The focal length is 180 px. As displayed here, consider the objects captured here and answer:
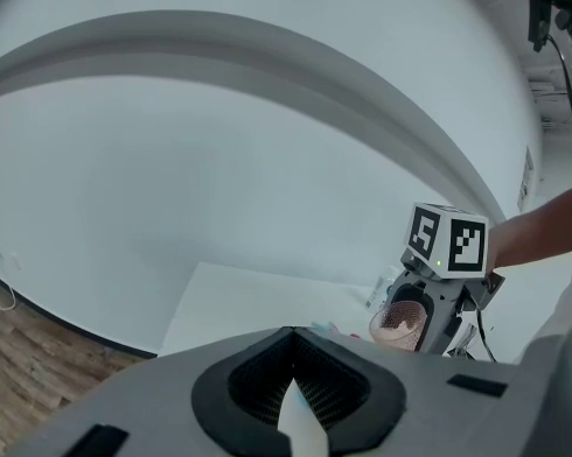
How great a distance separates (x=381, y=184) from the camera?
659mm

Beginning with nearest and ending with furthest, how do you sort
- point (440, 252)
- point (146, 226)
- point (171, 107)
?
1. point (440, 252)
2. point (171, 107)
3. point (146, 226)

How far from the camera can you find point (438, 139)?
1.778 ft

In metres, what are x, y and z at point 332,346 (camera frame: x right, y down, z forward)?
(0.023, 0.059, 0.074)

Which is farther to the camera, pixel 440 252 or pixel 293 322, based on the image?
pixel 293 322

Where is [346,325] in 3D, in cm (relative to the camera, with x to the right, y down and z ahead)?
(17.3, 28.1, 44.6)

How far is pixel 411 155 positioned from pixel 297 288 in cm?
74.4

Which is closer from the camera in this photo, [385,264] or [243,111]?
[243,111]

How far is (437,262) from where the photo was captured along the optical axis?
0.134m

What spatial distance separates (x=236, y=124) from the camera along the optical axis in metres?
0.518

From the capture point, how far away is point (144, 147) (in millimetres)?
476

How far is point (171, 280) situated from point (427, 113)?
111.6 centimetres

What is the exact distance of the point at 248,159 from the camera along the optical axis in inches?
21.76

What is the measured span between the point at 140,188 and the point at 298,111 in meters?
0.592

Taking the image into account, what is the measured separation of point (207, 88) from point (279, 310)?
72.2 cm

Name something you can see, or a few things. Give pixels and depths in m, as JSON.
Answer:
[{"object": "cup", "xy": [399, 321], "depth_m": 0.195}]

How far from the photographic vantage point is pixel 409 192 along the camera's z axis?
69.5cm

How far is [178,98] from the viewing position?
0.459m
